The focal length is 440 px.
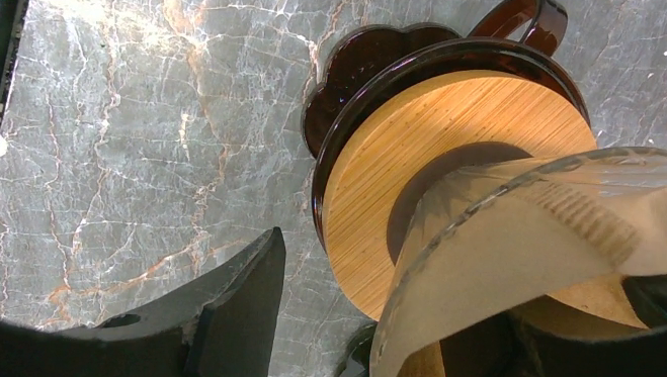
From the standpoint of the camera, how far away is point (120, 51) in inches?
7.60

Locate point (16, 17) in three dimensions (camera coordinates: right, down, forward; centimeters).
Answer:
(-12.6, -6.8, 18.2)

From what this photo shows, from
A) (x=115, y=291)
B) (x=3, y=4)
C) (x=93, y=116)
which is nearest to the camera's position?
(x=3, y=4)

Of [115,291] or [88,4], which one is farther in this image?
[115,291]

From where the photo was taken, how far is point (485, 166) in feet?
0.433

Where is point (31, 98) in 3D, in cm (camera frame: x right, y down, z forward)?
(-13.0, -3.9, 19.7)

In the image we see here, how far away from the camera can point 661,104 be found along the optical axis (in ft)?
0.825

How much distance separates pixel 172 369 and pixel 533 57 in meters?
0.131

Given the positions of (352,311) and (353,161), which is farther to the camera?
(352,311)

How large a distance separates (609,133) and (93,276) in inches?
12.17

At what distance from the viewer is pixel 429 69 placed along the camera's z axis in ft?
0.433

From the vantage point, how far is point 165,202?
0.230 meters

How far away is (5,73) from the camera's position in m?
0.190

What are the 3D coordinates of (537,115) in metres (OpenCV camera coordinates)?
(0.064, -0.023, 0.133)

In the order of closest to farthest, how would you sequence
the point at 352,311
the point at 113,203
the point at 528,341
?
the point at 528,341 → the point at 113,203 → the point at 352,311

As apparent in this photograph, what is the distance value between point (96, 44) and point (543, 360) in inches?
8.01

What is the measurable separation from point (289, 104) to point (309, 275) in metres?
0.108

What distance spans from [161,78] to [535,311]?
18.4cm

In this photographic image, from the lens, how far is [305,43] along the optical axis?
20.3 cm

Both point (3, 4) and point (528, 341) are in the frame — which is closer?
point (528, 341)

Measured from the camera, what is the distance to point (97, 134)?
209 mm

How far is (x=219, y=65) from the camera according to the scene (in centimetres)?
20.2

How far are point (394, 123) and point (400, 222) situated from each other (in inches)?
1.40
